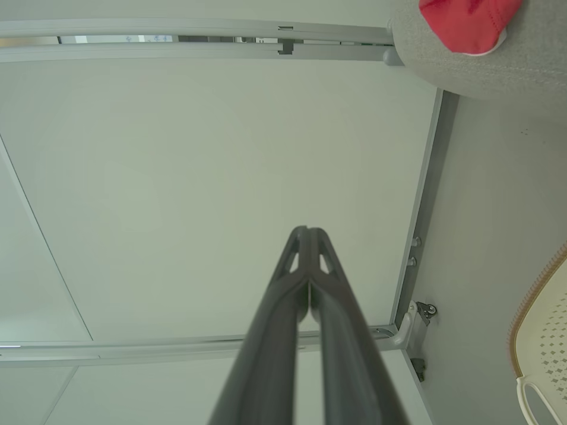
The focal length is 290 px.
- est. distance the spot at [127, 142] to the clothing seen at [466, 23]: 82.1 centimetres
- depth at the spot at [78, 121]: 77.4 centimetres
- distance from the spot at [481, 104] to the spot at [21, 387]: 164.0 centimetres
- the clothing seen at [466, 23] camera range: 19.8 centimetres
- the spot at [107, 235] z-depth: 92.7 centimetres
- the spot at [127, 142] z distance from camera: 80.3 centimetres
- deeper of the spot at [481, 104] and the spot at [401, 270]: The spot at [401, 270]
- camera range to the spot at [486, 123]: 66.2 centimetres
